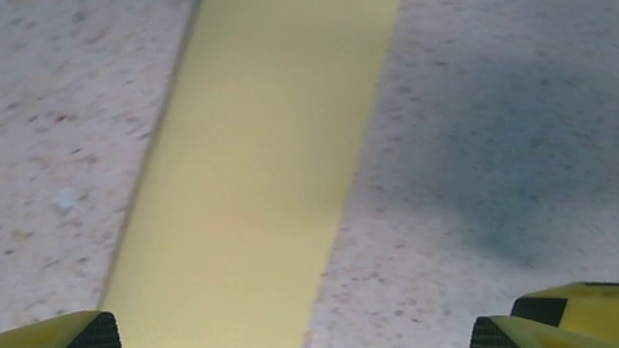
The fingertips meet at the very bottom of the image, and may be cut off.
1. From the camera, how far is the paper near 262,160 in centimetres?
23
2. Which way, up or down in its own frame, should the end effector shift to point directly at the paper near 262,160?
down
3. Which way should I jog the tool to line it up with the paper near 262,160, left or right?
left
